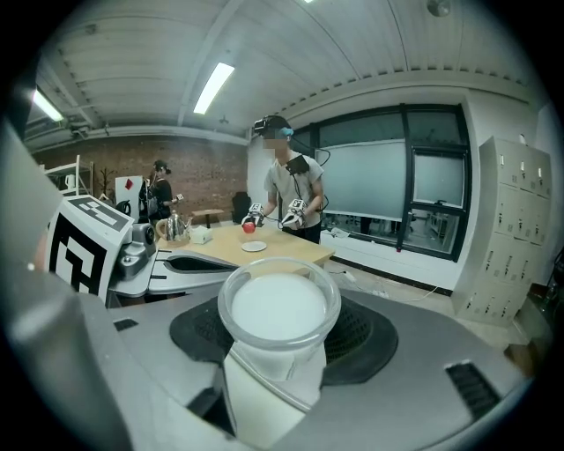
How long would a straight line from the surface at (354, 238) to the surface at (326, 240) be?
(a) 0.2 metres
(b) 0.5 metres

b

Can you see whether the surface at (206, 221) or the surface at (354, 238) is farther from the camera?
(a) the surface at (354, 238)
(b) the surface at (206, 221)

b

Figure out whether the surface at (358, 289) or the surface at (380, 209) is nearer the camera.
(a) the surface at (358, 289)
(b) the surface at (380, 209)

a

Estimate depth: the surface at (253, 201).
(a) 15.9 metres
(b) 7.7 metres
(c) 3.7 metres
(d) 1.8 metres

c

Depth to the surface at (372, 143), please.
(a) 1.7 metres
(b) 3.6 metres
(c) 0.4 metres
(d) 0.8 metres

a

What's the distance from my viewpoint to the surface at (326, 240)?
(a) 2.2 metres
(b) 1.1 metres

a

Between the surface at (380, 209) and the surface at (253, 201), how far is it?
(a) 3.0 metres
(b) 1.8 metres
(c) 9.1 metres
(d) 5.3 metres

a

